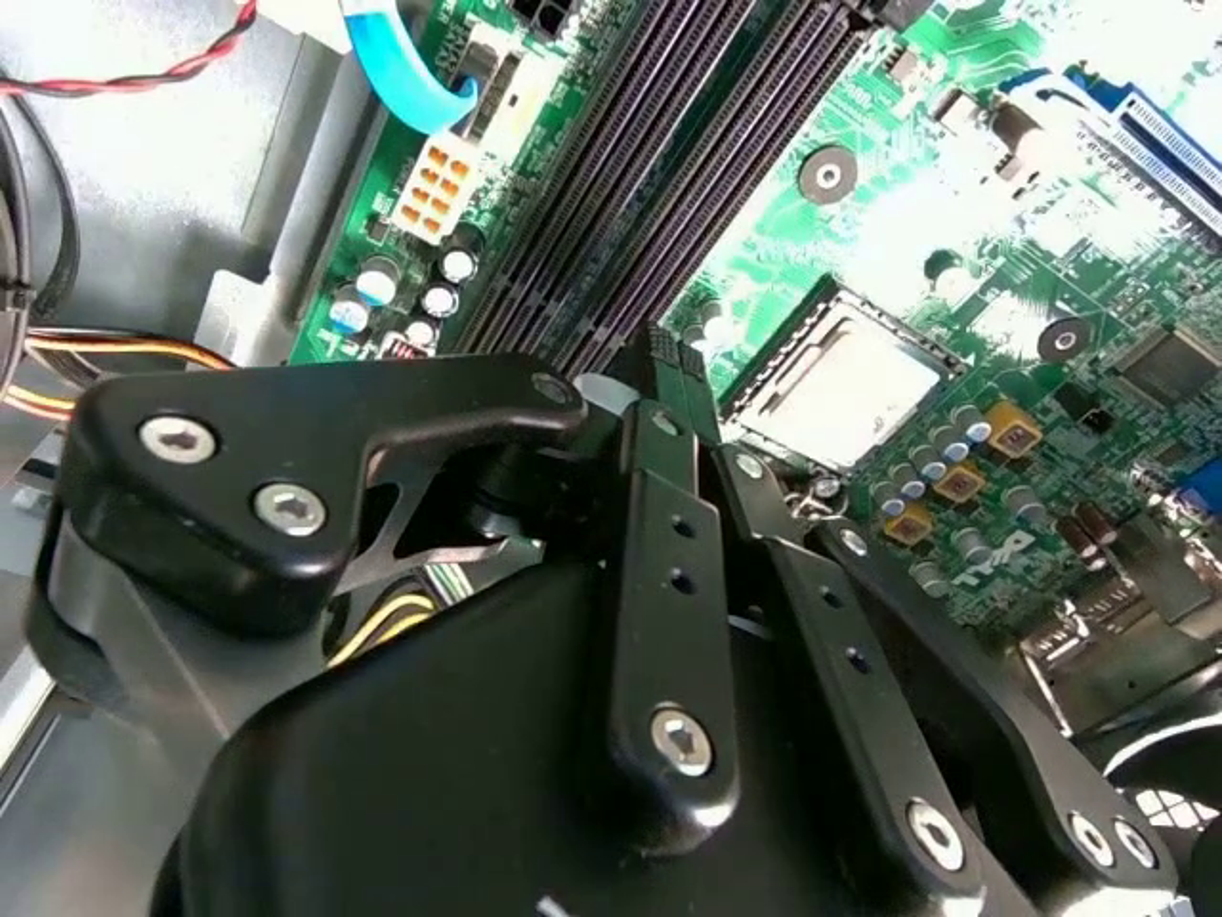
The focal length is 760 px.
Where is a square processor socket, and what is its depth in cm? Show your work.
Location: (837, 381)
Opposite edges: (785, 449), (893, 320)
Span in the image = √((893 - 785)² + (449 - 320)²) = 168 px
Physical span ≈ 4.0 cm
Distance from the camera = focal length × physical span / span in the image = 760 × 4.0 / 168 = 18.1 cm
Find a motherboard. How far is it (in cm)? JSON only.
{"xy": [927, 224], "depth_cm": 16.0}
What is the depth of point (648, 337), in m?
0.155
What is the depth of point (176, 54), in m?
0.147
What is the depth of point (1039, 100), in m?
0.139
